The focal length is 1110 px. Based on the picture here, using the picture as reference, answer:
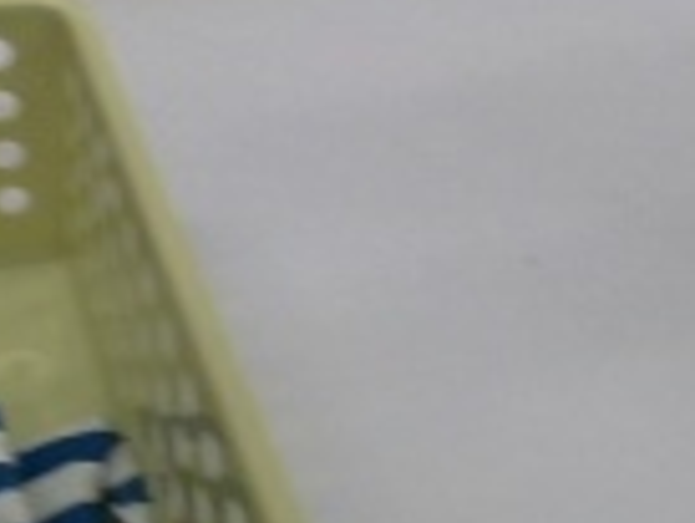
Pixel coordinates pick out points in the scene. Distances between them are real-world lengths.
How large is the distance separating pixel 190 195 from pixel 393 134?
7.8 centimetres

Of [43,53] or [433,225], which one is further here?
[433,225]

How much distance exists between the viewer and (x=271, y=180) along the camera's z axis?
36.2cm

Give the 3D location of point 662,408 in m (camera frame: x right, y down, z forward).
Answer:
(0.087, 0.041, 0.307)

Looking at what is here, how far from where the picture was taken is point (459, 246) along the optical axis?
1.143 feet

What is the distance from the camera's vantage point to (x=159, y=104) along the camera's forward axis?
385mm

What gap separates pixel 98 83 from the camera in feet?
0.82

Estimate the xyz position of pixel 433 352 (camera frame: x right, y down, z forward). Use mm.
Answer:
(24, 26, 313)

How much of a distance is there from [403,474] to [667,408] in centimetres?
8.0

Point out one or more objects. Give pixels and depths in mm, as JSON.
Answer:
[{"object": "basket wall", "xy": [205, 398], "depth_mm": 195}]

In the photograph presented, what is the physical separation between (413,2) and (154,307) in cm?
27.0

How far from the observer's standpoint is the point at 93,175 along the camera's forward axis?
26.4cm

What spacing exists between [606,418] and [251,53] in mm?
197

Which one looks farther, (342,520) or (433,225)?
(433,225)

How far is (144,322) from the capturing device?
23.4cm

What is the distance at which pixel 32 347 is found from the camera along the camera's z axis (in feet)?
0.96

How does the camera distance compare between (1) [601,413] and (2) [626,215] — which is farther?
(2) [626,215]

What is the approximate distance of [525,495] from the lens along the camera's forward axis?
0.920ft
